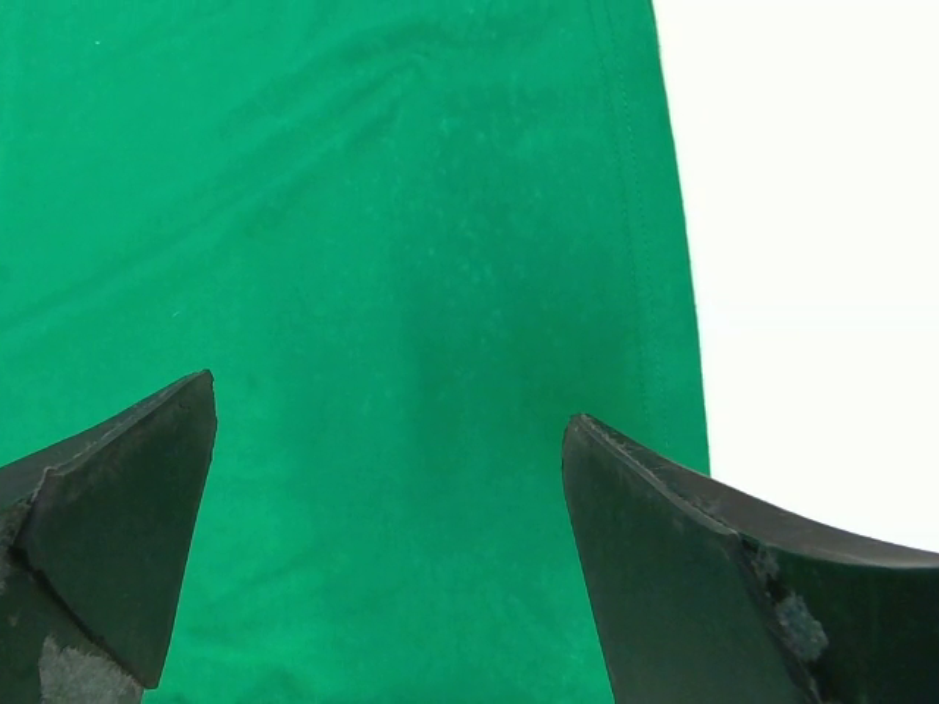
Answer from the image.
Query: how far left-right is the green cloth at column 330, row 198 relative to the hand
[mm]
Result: left 25 mm
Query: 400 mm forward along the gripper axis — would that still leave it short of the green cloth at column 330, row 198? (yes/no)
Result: no
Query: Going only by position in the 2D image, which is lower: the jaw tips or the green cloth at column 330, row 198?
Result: the jaw tips
